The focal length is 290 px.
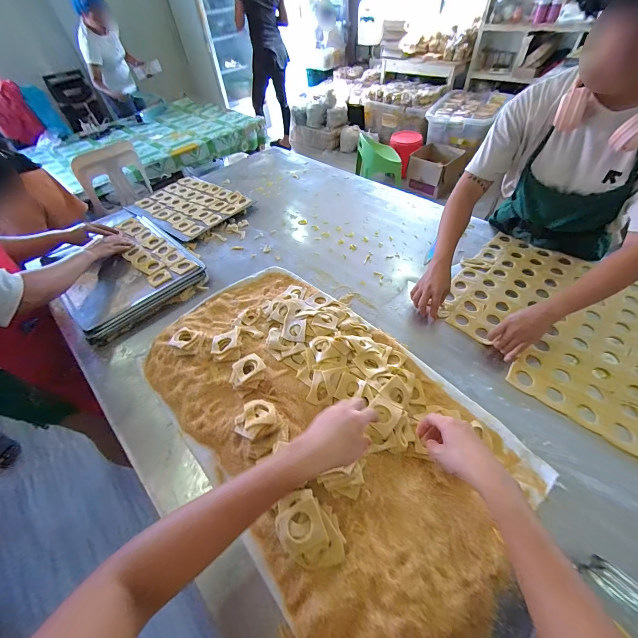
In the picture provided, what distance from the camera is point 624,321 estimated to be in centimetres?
69.3

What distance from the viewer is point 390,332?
0.714 m

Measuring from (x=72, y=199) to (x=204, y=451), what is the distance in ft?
6.360

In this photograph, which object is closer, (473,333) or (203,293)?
(473,333)

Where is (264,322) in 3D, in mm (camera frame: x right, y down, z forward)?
(-137, 8, 734)

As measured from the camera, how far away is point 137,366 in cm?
69.3

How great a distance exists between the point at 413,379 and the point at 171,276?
2.350ft

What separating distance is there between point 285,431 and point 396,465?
0.671 ft

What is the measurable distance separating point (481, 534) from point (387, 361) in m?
0.323

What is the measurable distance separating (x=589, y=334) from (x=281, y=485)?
2.511ft

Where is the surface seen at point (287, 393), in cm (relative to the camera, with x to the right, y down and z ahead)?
(-6.4, 15.3, 60.6)

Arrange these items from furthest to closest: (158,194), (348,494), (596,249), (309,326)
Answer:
(158,194), (596,249), (309,326), (348,494)

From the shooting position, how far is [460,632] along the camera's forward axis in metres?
0.379

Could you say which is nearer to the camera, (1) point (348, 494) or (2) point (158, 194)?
(1) point (348, 494)

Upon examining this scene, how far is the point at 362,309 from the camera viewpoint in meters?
0.768

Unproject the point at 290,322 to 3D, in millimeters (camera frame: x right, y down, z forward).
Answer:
(-69, 10, 711)

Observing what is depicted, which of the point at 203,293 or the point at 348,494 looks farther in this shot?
the point at 203,293

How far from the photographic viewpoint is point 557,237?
2.824 ft

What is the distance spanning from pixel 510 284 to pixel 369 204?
58.3cm

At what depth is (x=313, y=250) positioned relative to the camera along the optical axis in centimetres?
96.4

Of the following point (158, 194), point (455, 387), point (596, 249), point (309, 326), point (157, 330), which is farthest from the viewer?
point (158, 194)

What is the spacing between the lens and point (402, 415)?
1.765 feet

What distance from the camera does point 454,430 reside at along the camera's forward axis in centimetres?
40.7
